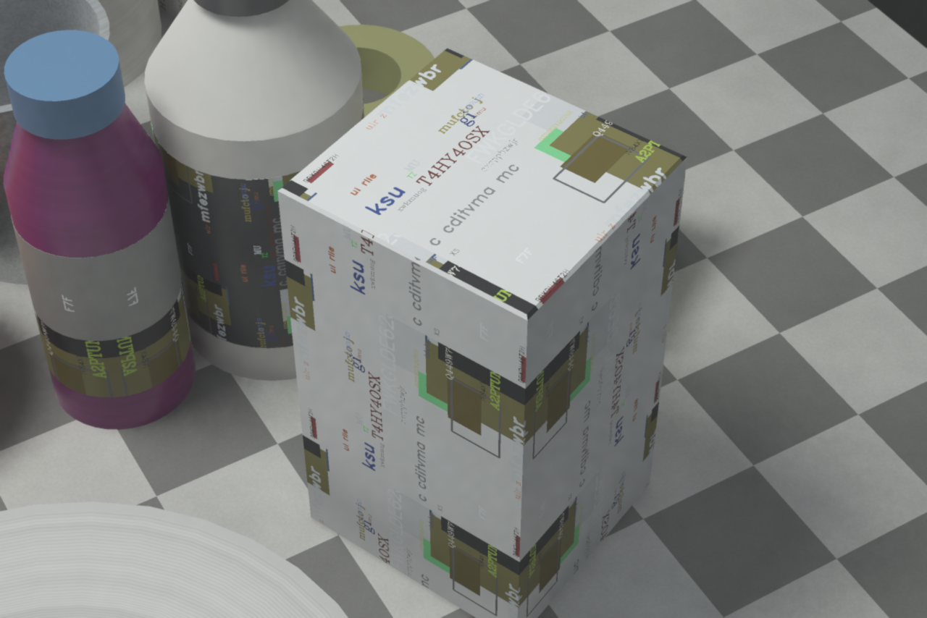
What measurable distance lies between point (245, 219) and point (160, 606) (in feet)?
0.36

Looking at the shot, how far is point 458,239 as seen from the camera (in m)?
0.43

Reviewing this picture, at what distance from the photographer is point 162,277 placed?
0.53m

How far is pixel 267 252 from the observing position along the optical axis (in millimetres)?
530

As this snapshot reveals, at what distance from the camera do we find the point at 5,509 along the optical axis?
535mm

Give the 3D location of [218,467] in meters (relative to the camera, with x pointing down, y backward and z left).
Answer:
(0.047, -0.546, 0.073)

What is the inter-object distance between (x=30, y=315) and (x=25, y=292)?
0.01 m

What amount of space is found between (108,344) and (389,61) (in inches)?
6.95

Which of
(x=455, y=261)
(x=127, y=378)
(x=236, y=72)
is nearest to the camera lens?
(x=455, y=261)

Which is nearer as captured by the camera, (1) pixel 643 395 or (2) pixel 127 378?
(1) pixel 643 395

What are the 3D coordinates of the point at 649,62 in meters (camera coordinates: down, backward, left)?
(-0.092, -0.679, -0.069)

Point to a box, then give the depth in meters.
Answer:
(480, 331), 0.423 meters

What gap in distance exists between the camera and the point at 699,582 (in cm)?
51.7

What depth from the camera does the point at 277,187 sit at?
0.51 meters

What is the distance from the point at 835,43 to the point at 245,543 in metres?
0.32

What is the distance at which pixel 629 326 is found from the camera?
1.531ft

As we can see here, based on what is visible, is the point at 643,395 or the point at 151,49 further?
the point at 151,49

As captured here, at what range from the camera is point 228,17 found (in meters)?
0.49
